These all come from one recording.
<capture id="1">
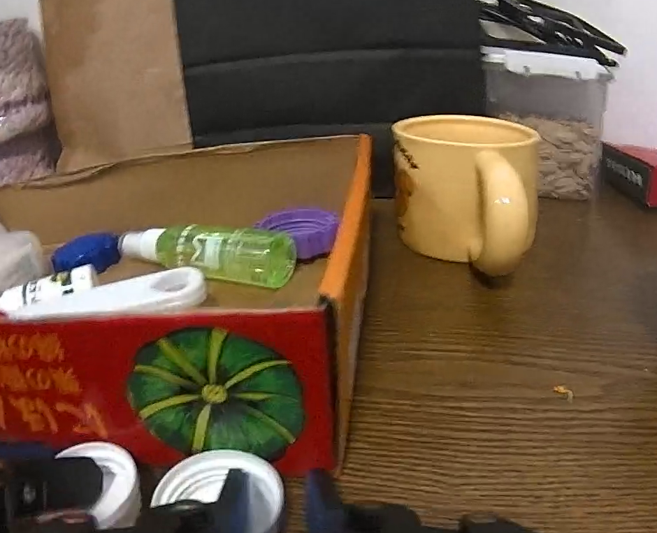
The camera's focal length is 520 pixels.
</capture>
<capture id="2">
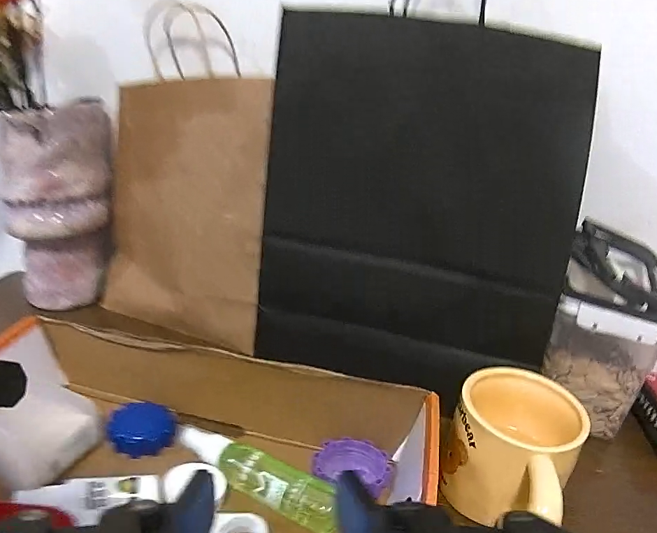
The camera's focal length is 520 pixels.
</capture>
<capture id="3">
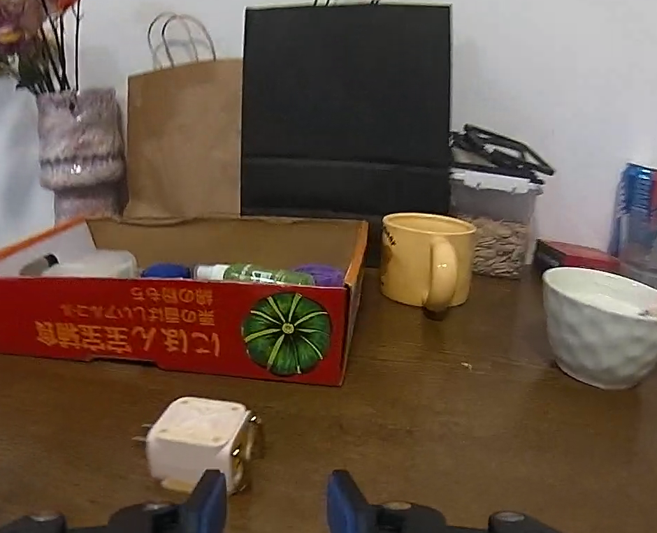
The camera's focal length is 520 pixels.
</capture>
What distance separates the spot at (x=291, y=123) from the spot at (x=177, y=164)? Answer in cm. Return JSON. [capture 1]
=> {"value_cm": 12}
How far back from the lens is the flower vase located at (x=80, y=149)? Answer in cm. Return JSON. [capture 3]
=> {"value_cm": 68}
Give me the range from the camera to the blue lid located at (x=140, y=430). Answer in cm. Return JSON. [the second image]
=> {"value_cm": 35}
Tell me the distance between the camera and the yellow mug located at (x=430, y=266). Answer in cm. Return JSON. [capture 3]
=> {"value_cm": 49}
